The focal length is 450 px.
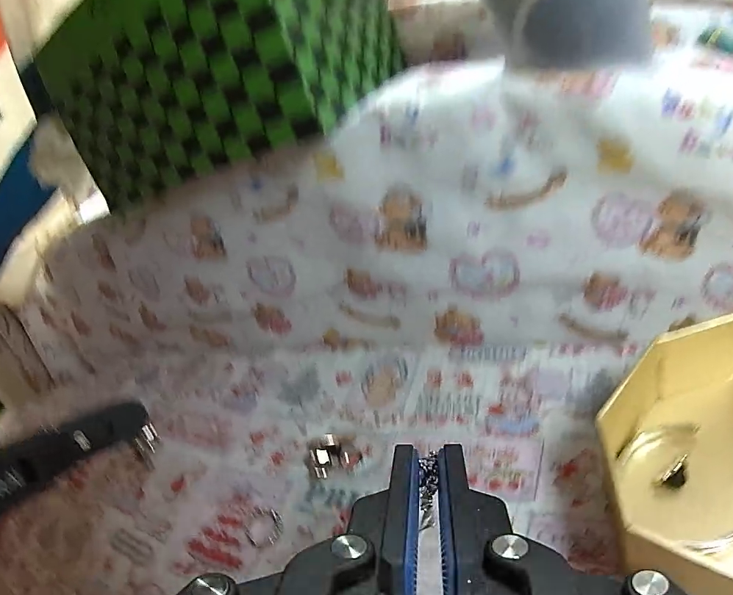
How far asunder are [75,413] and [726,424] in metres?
0.52

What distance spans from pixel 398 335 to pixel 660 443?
16.3cm

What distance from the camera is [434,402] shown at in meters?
0.23

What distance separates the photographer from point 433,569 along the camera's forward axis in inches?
6.11

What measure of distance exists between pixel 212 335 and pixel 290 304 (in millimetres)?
94

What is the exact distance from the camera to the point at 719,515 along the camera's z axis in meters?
0.12

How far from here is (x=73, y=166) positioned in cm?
29.3

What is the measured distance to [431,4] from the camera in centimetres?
24.4

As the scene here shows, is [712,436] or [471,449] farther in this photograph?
[471,449]

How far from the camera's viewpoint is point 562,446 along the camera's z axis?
0.600ft

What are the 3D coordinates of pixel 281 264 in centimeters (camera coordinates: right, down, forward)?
(-5.2, -2.0, 27.2)

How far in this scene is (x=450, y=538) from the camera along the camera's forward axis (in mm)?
80

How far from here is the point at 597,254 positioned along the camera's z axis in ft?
0.63

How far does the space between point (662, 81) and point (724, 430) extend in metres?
0.15

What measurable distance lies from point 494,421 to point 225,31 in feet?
0.72

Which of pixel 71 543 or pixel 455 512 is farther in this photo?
pixel 71 543

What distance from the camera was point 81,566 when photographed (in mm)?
207

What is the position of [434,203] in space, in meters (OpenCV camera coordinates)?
(0.032, -0.045, 0.210)

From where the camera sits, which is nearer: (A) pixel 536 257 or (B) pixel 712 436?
(B) pixel 712 436

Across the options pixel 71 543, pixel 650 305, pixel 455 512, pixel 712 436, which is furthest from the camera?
pixel 71 543

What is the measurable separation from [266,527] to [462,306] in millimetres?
156

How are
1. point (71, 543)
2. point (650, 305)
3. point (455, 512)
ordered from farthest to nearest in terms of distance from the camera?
point (71, 543)
point (650, 305)
point (455, 512)

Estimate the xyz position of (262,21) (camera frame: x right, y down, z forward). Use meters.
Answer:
(-0.045, -0.112, 0.156)
